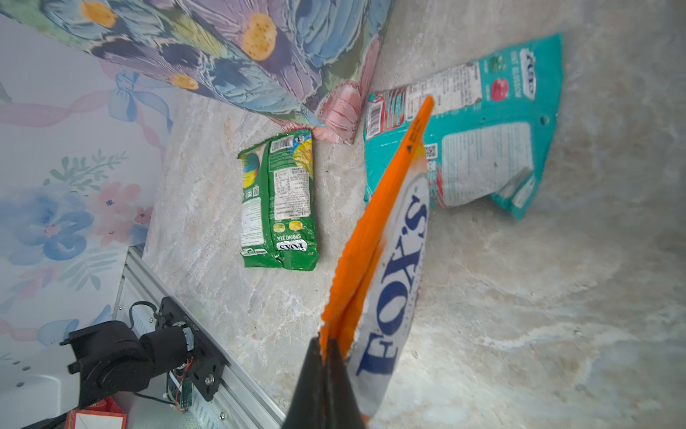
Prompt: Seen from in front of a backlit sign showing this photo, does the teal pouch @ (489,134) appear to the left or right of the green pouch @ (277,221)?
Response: right

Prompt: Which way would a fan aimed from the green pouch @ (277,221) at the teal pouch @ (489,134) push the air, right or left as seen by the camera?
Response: right

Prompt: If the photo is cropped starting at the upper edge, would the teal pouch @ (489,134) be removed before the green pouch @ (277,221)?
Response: yes

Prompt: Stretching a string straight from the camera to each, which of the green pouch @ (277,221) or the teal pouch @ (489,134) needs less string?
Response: the teal pouch

